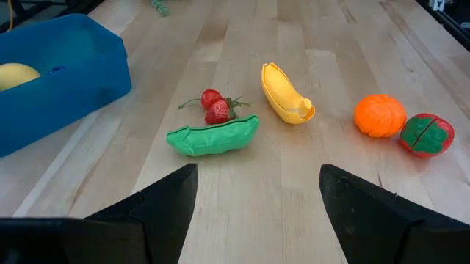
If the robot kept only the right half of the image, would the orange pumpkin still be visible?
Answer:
yes
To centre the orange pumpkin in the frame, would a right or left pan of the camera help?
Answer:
right
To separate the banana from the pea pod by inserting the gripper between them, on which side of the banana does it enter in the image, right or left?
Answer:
left
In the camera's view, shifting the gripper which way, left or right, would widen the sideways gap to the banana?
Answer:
left
